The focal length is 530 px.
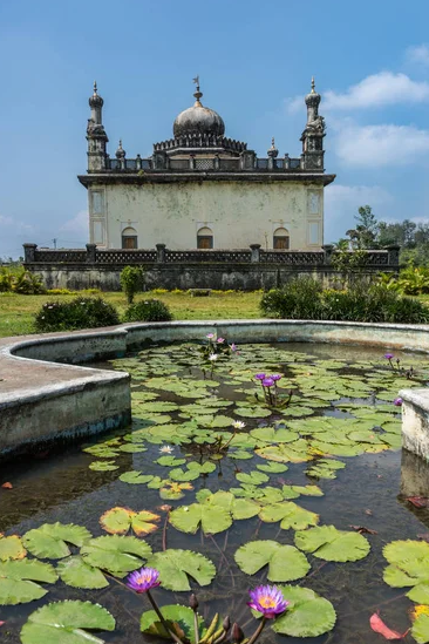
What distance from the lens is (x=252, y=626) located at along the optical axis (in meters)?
1.73

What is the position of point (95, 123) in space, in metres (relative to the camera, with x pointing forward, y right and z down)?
(24.63, -5.48, -9.13)

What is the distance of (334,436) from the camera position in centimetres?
368

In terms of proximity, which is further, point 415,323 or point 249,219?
point 249,219

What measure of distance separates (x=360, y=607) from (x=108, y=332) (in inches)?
224

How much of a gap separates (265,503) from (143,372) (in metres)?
3.55

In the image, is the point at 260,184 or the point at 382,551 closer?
the point at 382,551

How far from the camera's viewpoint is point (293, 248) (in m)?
24.6

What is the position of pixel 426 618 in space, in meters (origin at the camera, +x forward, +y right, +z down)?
(1.75, 0.69, 0.97)

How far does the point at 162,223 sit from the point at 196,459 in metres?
21.6

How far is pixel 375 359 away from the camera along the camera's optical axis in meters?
7.11

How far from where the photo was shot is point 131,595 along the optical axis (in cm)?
191

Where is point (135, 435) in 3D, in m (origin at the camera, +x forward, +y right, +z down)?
(3.75, -0.56, 0.80)

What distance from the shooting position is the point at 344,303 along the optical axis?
9.79 metres

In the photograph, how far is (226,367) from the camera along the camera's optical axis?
6235 mm

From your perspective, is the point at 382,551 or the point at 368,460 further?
the point at 368,460

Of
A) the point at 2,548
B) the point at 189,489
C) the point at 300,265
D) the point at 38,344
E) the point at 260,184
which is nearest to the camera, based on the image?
the point at 2,548

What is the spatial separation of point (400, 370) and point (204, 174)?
1877 cm

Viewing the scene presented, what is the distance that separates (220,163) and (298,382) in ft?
66.6

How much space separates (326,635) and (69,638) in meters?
0.81

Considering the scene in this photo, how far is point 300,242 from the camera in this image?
80.4ft

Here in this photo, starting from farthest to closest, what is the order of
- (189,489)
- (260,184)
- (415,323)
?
(260,184), (415,323), (189,489)

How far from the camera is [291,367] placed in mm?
6361
